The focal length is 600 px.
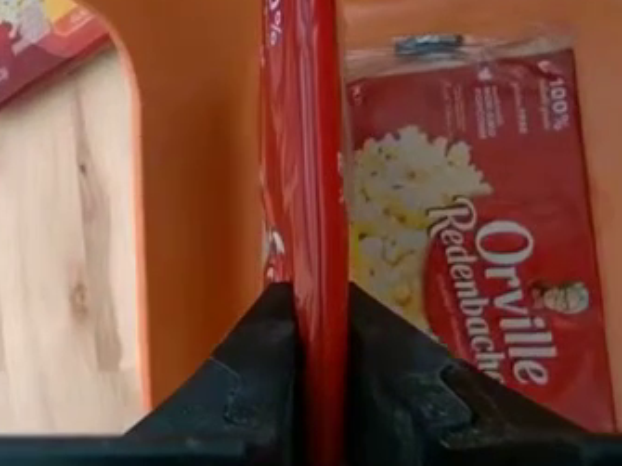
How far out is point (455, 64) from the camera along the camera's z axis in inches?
8.15

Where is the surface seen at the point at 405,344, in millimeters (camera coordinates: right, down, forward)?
(12, 14, 80)

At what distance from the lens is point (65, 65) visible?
0.235m

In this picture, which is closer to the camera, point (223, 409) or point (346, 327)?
point (223, 409)

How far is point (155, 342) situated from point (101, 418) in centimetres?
10.6

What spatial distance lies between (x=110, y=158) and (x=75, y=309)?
6.6 cm

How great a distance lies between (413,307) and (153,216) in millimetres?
93

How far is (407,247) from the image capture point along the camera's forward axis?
207 millimetres

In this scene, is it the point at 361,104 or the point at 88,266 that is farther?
the point at 88,266

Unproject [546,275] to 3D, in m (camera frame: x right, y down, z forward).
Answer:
(0.075, 0.013, 0.201)

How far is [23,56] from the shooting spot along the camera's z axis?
235mm

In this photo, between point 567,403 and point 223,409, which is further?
point 567,403

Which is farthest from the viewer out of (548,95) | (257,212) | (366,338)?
(257,212)

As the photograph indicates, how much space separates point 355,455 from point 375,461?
0.010 m

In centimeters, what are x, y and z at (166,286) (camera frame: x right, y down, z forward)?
(-4.2, 1.5, 17.0)

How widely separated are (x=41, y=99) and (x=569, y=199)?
0.210 meters

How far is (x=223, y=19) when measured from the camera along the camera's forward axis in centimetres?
19.0

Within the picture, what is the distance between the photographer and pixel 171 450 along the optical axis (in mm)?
35

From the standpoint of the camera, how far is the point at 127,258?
244 mm

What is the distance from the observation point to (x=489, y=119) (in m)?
0.202

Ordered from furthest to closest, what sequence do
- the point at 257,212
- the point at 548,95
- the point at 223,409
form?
the point at 257,212 → the point at 548,95 → the point at 223,409

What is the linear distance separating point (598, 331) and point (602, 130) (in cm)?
6.5

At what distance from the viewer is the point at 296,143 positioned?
0.086 metres
